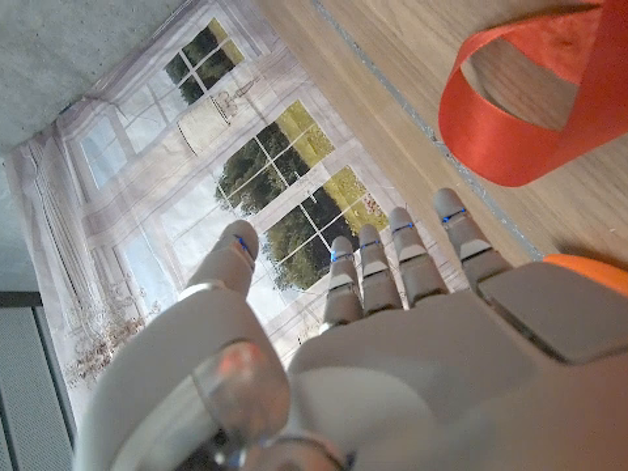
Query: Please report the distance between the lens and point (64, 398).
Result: Estimated at 127.1 centimetres.
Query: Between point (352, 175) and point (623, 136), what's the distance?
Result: roughly 47.3 centimetres
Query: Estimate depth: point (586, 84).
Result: I'd estimate 10.5 centimetres.
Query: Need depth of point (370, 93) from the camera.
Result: 40.1 centimetres.
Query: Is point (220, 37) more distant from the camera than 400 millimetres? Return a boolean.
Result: true
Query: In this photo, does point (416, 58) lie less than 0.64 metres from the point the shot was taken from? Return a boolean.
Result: true
